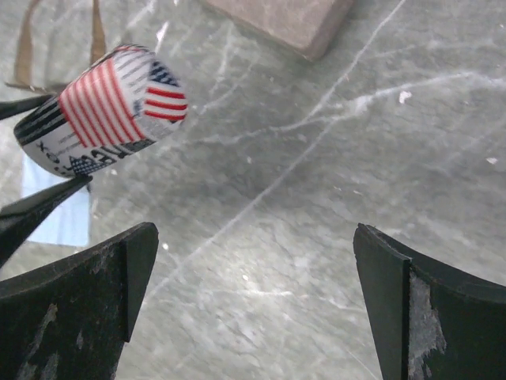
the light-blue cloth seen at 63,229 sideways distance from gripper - Left by 254 mm.
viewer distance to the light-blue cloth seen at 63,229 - 430 mm.
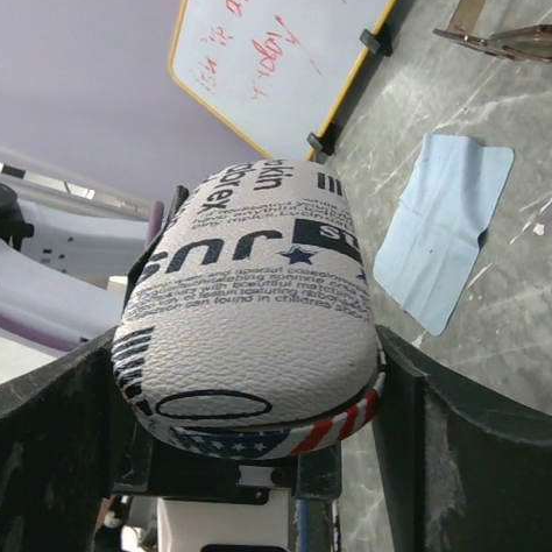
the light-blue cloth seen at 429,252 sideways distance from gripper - Right by 121 mm.
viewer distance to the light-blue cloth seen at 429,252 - 375 mm.
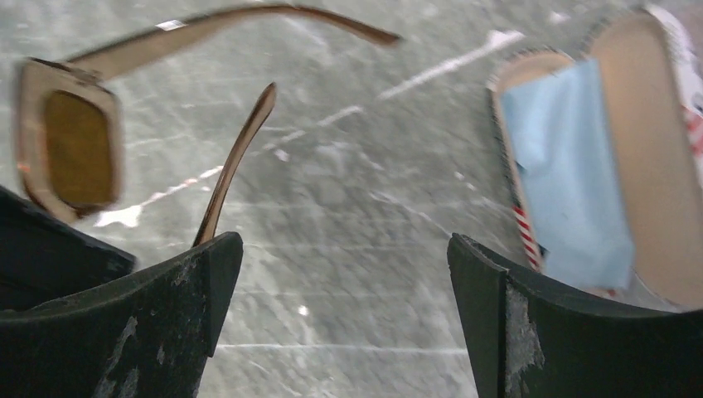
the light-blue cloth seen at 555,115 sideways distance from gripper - Right by 127 mm.
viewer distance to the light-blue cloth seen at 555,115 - 221 mm.
